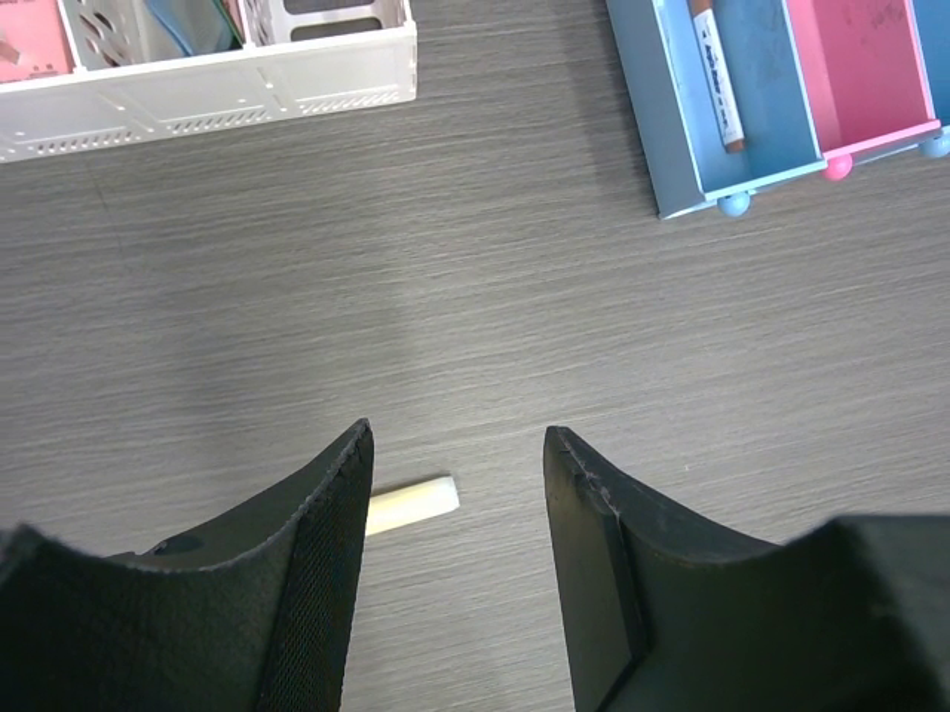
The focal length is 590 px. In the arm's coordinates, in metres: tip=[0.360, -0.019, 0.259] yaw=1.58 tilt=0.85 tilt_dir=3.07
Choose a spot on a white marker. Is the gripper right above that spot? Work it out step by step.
White marker: at (713, 74)
Spot straight below the gripper: (436, 373)
Offset right in the image ≈ 0.185 m
Offset up in the image ≈ 0.199 m
Image right, in the arm's axes = (cos(yaw), sin(yaw)) = (cos(1.58), sin(1.58)) = (-0.009, 1.000)
Image up, in the arm's axes = (-sin(yaw), cos(yaw)) = (-1.000, -0.009)
Move = offset right * image right + offset up * image up = 0.185 * (-0.009, 1.000) + 0.199 * (-1.000, -0.009) = (-0.201, 0.183) m
Target = tip + move = (0.360, -0.019) + (-0.201, 0.183) = (0.159, 0.164) m
Length of the move = sqrt((-0.201)^2 + 0.183^2) = 0.272 m
Lined up (within 0.02 m)? 0.272 >= 0.02, so no
